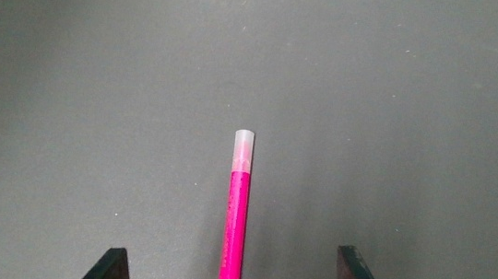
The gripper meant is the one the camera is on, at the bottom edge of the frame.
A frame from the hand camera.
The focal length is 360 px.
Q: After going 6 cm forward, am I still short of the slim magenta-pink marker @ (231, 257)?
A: yes
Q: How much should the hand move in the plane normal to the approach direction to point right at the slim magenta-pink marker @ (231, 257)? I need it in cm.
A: left by 0.9 cm and down by 4.1 cm
